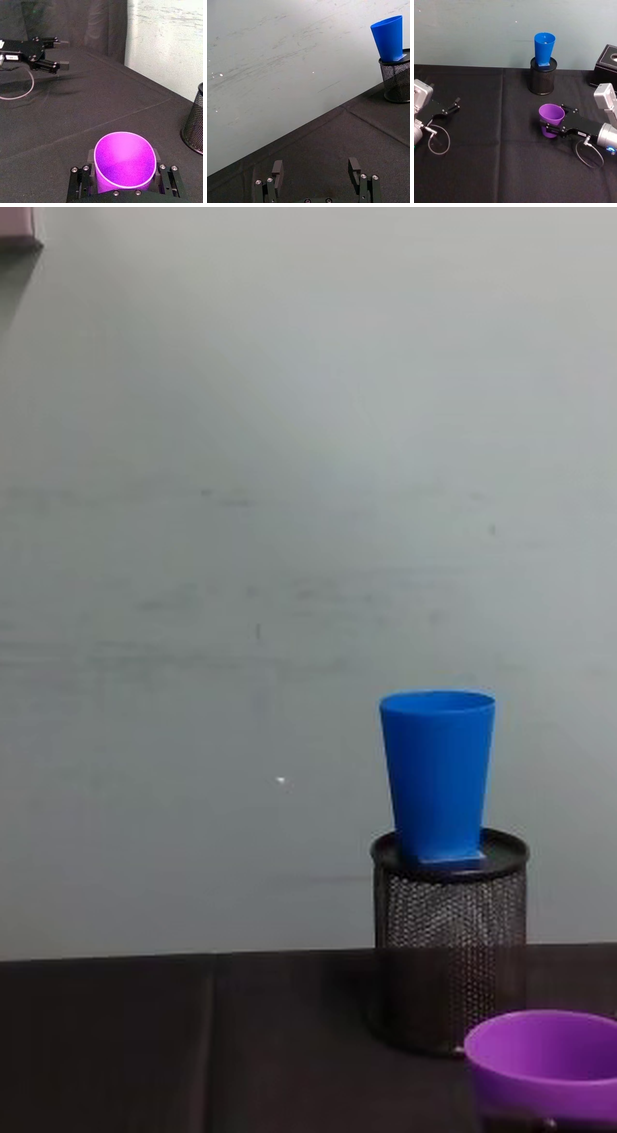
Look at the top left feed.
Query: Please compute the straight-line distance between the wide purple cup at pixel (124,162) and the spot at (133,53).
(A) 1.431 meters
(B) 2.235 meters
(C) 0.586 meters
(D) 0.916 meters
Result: D
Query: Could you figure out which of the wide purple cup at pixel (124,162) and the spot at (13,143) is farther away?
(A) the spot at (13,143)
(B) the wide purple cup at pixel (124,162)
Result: A
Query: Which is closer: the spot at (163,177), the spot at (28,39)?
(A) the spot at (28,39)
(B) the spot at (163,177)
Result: B
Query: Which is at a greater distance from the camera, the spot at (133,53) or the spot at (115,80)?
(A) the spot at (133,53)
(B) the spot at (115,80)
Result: A
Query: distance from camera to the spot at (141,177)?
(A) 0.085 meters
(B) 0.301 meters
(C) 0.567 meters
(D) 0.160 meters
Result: D
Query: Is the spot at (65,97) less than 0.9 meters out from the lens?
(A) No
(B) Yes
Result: B
